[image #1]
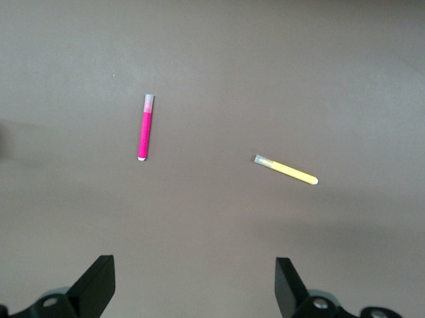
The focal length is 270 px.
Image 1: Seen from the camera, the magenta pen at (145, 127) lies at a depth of 0.552 m.
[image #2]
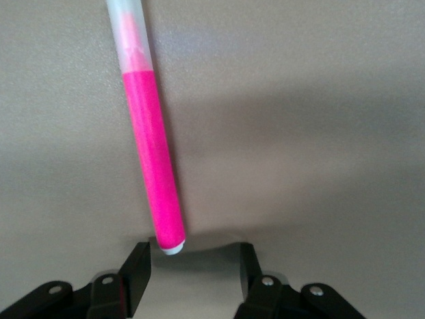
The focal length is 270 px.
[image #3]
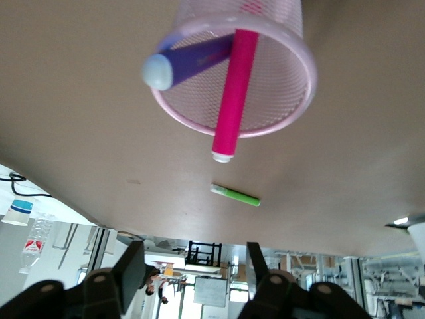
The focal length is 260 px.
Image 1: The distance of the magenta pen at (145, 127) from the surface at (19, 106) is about 0.270 m.
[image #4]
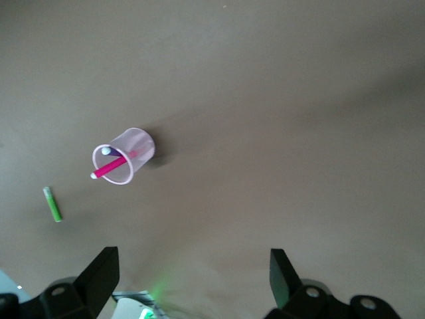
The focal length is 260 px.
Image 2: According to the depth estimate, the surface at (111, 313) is 0.089 m from the camera.
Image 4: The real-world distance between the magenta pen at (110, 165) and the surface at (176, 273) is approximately 0.432 m.
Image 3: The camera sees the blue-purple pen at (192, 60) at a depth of 0.120 m.
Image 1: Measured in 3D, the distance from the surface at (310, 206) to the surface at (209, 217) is 0.210 m.
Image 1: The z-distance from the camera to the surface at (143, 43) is 0.537 m.
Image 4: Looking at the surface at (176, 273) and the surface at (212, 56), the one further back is the surface at (176, 273).
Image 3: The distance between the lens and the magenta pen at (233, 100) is 0.156 m.
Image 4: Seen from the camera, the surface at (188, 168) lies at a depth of 0.571 m.
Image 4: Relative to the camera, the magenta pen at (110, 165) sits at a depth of 0.515 m.
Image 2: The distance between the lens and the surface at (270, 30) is 0.125 m.
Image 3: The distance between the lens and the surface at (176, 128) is 0.355 m.
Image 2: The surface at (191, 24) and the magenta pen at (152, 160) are 0.069 m apart.
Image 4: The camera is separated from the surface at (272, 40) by 0.404 m.
